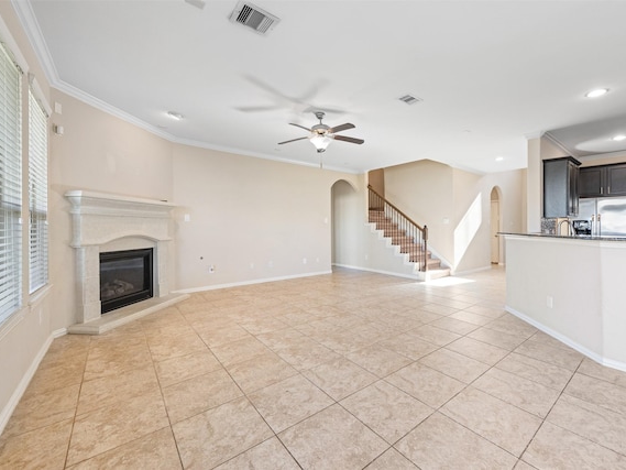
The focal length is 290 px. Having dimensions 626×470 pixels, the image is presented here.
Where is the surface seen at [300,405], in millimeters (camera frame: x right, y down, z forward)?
(-81, 1246, 2109)

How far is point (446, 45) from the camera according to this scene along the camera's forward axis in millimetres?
2492

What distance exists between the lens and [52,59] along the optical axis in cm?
302

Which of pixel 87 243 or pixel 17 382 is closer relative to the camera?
pixel 17 382

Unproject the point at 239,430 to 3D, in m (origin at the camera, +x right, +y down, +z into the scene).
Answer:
(-0.47, 1.26, 1.87)

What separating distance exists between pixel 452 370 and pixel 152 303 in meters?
4.33

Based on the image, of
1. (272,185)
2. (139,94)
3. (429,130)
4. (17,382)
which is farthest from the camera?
(272,185)

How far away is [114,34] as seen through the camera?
2.56m

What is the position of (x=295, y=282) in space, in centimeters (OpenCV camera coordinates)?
(-38, 110, 670)

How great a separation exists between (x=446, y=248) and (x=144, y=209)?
6854 millimetres

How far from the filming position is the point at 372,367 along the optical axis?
2641 mm

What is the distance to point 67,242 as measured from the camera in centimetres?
372

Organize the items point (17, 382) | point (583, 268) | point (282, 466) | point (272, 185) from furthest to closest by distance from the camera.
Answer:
point (272, 185) → point (583, 268) → point (17, 382) → point (282, 466)

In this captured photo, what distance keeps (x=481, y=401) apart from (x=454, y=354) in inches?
31.6

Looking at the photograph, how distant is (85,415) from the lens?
6.90 feet

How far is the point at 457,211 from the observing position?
7.36 m

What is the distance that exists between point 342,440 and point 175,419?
115 cm

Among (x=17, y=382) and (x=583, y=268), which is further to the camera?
(x=583, y=268)

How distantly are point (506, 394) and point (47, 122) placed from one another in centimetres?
526

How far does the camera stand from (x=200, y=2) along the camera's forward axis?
2.14 meters

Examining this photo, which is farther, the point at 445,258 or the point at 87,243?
the point at 445,258

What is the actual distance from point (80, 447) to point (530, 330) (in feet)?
14.7

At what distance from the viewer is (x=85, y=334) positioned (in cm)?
362
